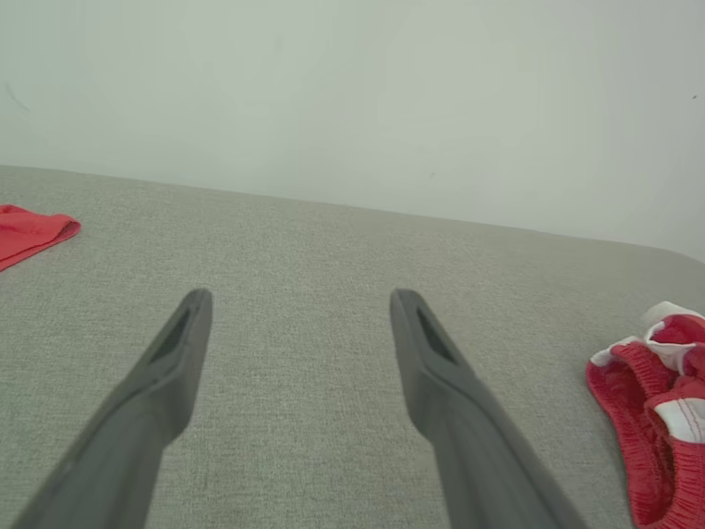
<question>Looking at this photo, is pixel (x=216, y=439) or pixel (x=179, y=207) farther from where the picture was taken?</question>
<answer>pixel (x=179, y=207)</answer>
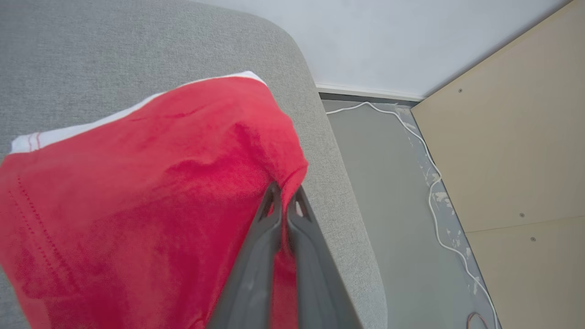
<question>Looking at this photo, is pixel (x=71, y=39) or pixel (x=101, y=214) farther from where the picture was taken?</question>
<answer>pixel (x=71, y=39)</answer>
